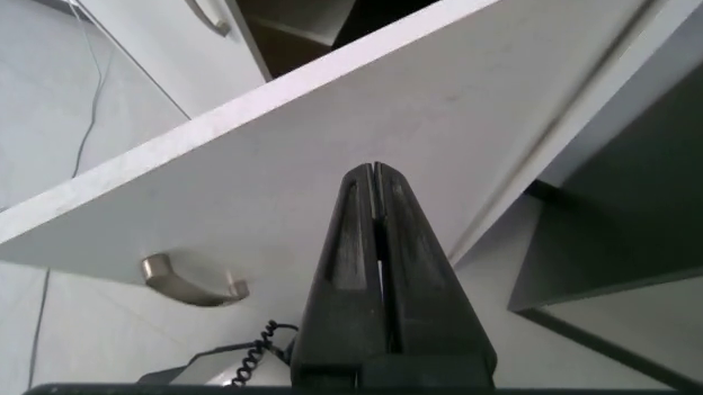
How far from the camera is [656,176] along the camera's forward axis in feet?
1.553

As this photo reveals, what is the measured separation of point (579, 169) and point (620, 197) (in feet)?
0.921

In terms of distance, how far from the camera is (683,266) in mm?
350

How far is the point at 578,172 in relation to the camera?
80.9cm

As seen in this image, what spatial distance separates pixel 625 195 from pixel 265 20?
0.549 m

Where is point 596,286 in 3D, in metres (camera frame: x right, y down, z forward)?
(0.334, 0.122, 0.503)

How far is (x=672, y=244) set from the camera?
0.381 m

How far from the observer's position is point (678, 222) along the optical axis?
38.8 centimetres

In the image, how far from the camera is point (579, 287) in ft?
1.806

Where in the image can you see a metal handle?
(189, 292)

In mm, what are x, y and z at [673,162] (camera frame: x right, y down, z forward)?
(392, -43, 449)

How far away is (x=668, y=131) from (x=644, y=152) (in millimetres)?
46

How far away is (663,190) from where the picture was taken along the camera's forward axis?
1.457 feet

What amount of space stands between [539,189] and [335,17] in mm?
788

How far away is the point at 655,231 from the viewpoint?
422 mm
